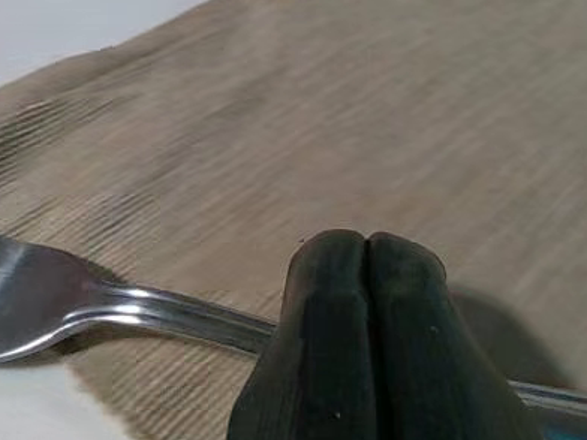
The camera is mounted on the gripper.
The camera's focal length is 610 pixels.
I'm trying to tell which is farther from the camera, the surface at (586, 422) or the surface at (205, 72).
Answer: surface at (205, 72)
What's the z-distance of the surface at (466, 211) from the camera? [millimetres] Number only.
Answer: 140
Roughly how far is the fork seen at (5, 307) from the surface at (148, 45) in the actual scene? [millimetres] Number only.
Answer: 94
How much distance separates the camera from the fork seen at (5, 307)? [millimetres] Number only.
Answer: 114
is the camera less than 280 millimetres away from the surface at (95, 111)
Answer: Yes.
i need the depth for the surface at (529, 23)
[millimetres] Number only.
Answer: 205
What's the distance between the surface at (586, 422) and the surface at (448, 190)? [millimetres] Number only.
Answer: 59
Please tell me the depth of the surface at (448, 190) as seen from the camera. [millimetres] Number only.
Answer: 145
